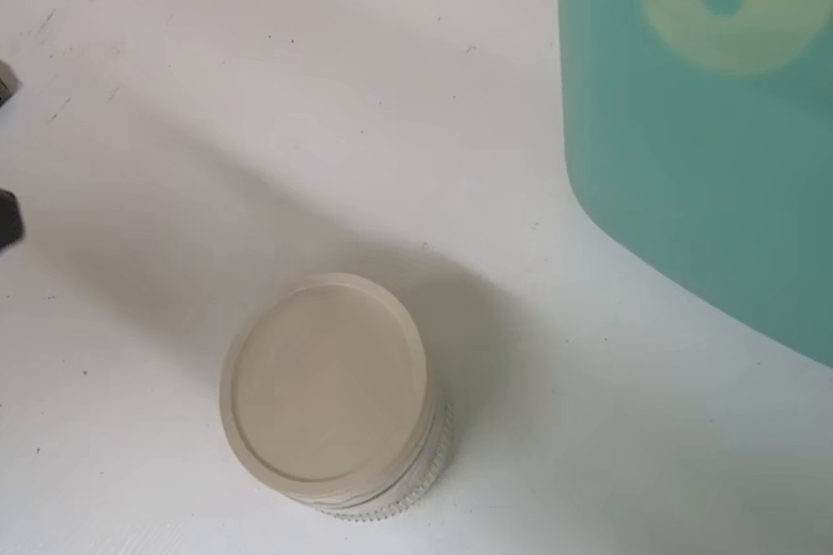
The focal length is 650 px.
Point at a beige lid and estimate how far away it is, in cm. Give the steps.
Pixel: (326, 387)
Opposite edges: (252, 472), (409, 315)
Span in pixels = √((409 - 252)² + (472 - 315)²) = 222 px
True span ≈ 7.5 cm
Depth = focal length × true span / span in pixels = 650 × 7.5 / 222 = 22.0 cm
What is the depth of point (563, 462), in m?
0.27
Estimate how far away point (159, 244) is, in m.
0.37
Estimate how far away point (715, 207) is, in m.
0.21
